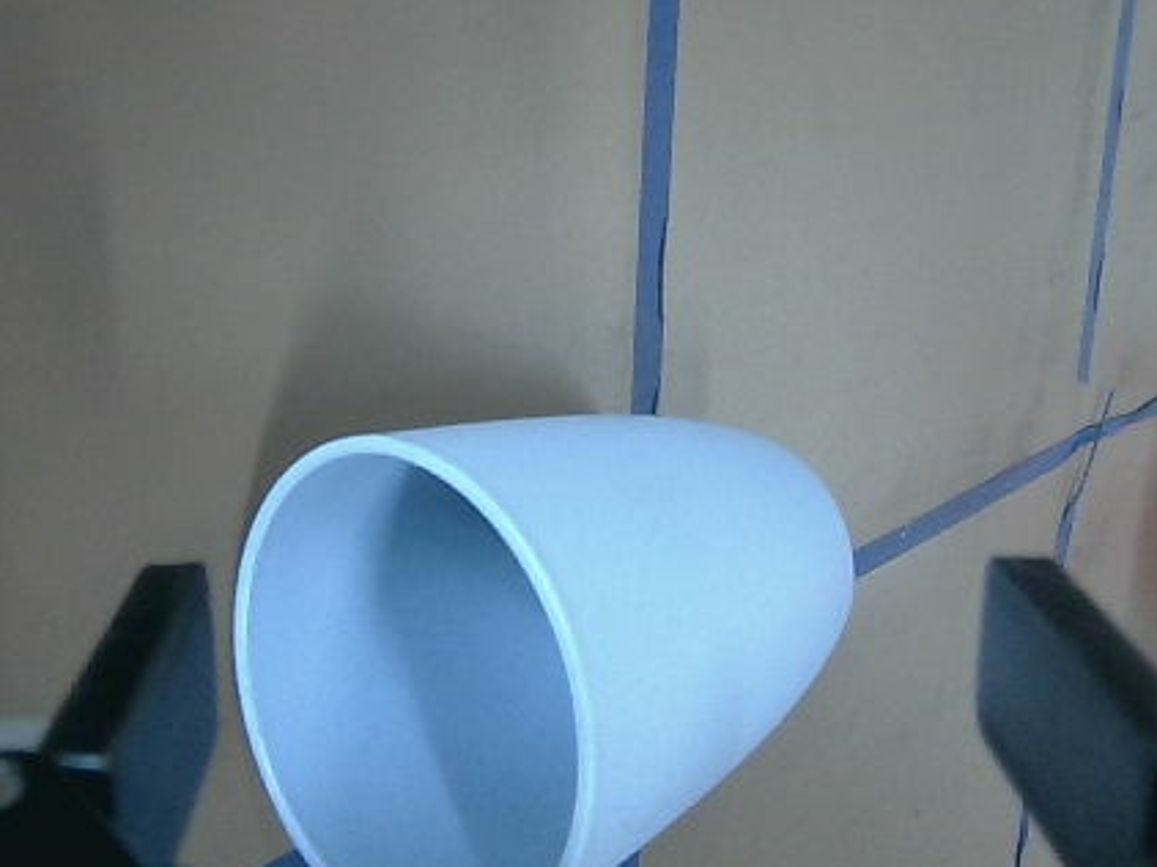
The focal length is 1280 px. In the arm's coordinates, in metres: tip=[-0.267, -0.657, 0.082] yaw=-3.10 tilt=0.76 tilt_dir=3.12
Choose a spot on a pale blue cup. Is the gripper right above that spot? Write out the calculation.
Pale blue cup: pixel (445, 665)
Spot straight below the gripper: (315, 455)
Error right in the image ≈ 0.034 m
Error up in the image ≈ -0.056 m
Image right, in the arm's axes = (cos(yaw), sin(yaw)) = (cos(-3.10), sin(-3.10)) = (-0.999, -0.042)
Image up, in the arm's axes = (-sin(yaw), cos(yaw)) = (0.042, -0.999)
Move = error right * image right + error up * image up = 0.034 * (-0.999, -0.042) + (-0.056) * (0.042, -0.999) = (-0.036, 0.055) m
Target = tip + move = (-0.267, -0.657) + (-0.036, 0.055) = (-0.303, -0.602) m
Distance to move = sqrt((-0.036)^2 + 0.055^2) = 0.066 m
Lined up (within 0.02 m)? 0.066 >= 0.02, so no
